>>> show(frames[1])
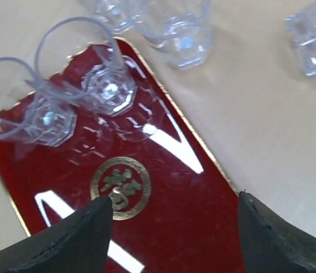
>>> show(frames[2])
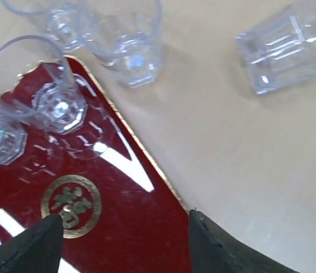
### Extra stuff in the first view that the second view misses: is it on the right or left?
left

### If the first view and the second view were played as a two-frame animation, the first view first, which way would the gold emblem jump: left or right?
left

